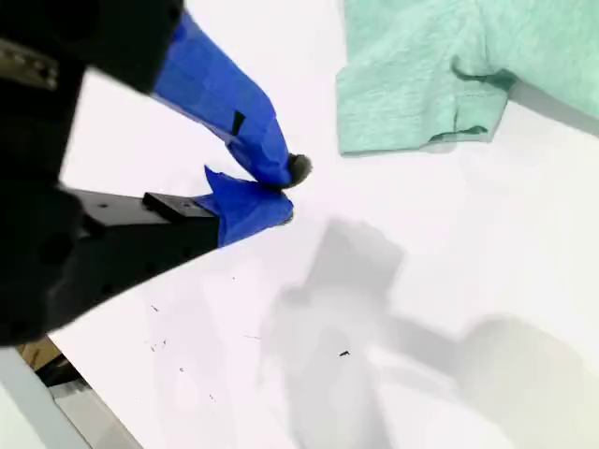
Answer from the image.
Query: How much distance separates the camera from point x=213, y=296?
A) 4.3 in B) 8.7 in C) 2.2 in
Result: B)
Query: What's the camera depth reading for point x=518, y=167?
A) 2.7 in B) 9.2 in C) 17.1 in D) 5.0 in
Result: D)
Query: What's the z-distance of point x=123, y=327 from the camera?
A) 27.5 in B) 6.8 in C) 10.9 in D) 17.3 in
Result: C)
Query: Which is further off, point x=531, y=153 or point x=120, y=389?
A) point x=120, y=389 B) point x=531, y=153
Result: A)
